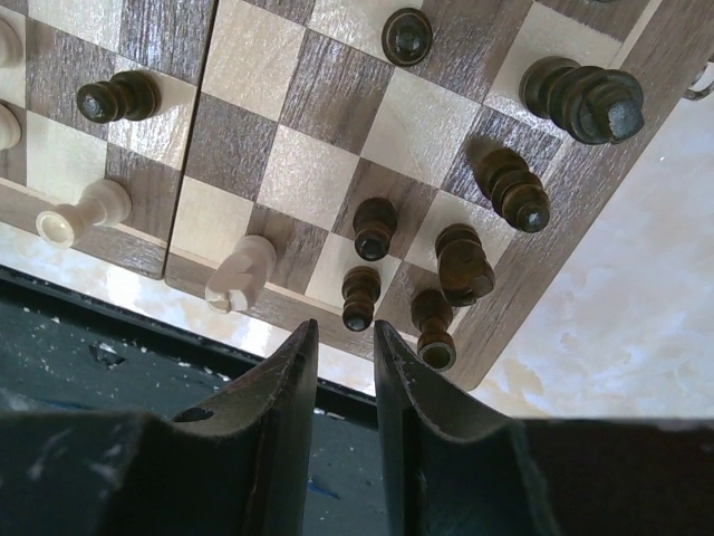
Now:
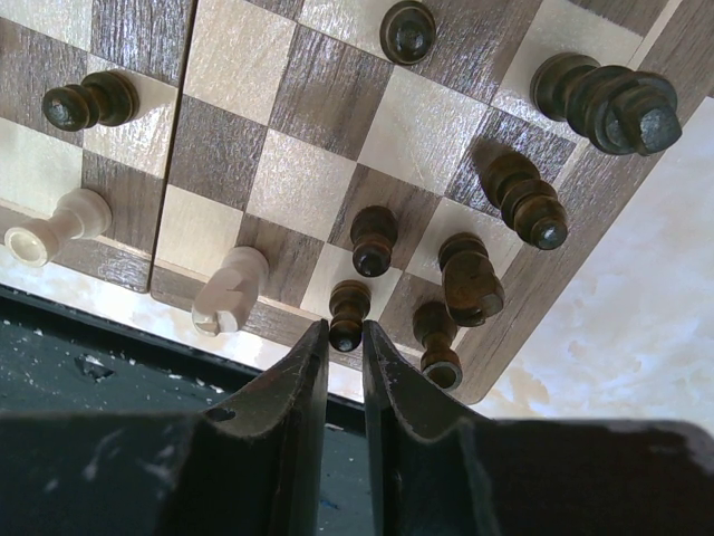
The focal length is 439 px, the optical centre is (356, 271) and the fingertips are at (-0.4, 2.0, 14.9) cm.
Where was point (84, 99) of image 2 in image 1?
[113, 94]
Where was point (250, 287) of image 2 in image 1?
[259, 271]
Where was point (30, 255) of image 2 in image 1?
[59, 237]
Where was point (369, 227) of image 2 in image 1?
[370, 215]
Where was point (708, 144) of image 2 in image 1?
[689, 144]
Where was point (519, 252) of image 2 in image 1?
[510, 243]
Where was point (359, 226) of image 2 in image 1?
[361, 215]
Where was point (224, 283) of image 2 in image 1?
[235, 266]
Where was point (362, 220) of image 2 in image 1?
[363, 210]
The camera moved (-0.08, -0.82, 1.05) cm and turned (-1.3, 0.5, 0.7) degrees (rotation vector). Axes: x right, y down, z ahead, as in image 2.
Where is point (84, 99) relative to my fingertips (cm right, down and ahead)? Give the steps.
Same point in image 1: (113, 94)
Lens distortion: small
With the camera's turn undone = (113, 94) rotated by (1.3, -0.5, -0.7) degrees = (103, 84)
Parallax in x = 103 - 84 = 19 px
Pixels from centre = 103 - 356 = -253 px
Depth = (focal length * move right - pixels from centre * move ahead) / parallax = (439 * (-0.08) - (-253) * 1.05) / 19 = (-35.12 - (-265.65)) / 19 = 230.53 / 19 = 12.1 cm
Right of the camera ≈ -7.6 cm
Down from the camera ≈ -4.9 cm
From the fingertips = (right, down, depth) - fingertips = (-7.6, -4.9, 12.1) - (-0.4, 2.0, 14.9) = (-7.2, -6.9, -2.8) cm
Would closing now pinch that exact spot? no
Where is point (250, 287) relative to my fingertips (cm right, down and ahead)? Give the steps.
Same point in image 1: (259, 271)
Lens distortion: small
With the camera's turn undone = (259, 271) rotated by (1.3, -0.5, -0.7) degrees = (255, 262)
Parallax in y = 262 - 287 = -25 px
Pixels from centre = 262 - 271 = -9 px
Depth = (focal length * move down - pixels from centre * move ahead) / parallax = (439 * (-0.82) - (-9) * 1.05) / (-25) = (-359.98 - (-9.45)) / (-25) = -350.53 / (-25) = 14.0 cm
Right of the camera = (x - centre x) * depth / focal length = (250 - 356) * 14.0 / 439 = -3.4 cm
Down from the camera = (y - centre y) * depth / focal length = (287 - 271) * 14.0 / 439 = 0.5 cm
From the fingertips = (right, down, depth) - fingertips = (-3.4, 0.5, 14.0) - (-0.4, 2.0, 14.9) = (-3.0, -1.5, -0.9) cm
Would closing now pinch that exact spot? maybe
